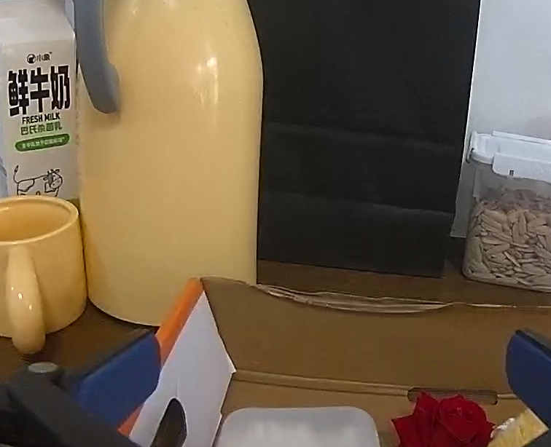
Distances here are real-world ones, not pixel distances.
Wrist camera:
Point [28, 186] and point [302, 374] are 29.7 cm apart.
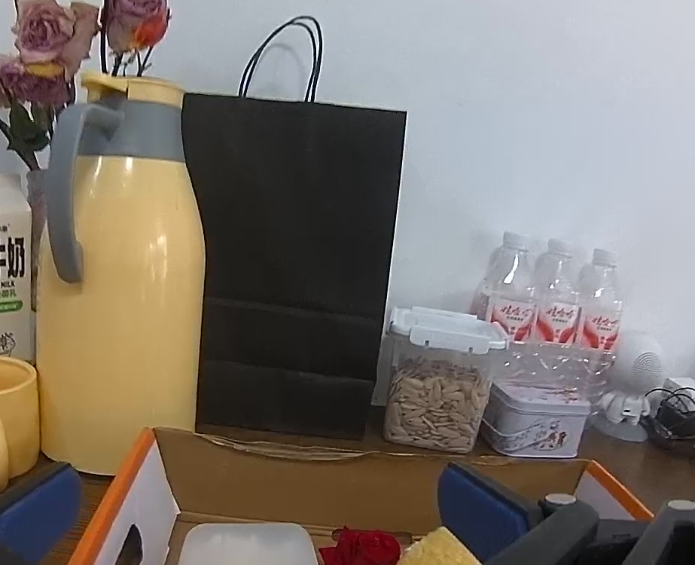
Point [307, 158] and point [127, 407] are 28.1 cm apart.
